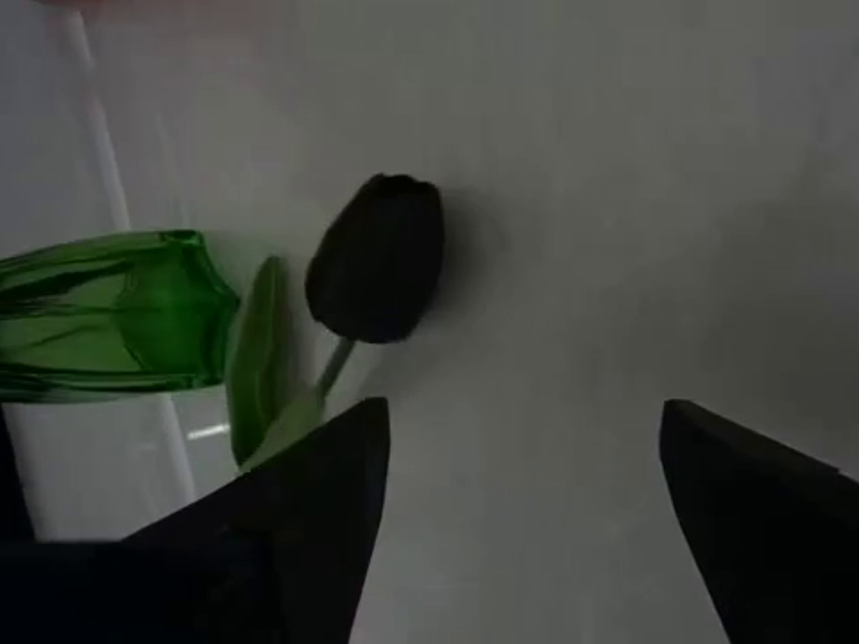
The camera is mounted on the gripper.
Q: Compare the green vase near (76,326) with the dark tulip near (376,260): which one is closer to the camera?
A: dark tulip
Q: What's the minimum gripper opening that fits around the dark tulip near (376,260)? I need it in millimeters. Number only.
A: 32
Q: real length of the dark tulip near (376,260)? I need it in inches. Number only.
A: 1.8
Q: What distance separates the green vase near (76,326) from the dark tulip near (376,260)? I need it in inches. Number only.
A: 4.1
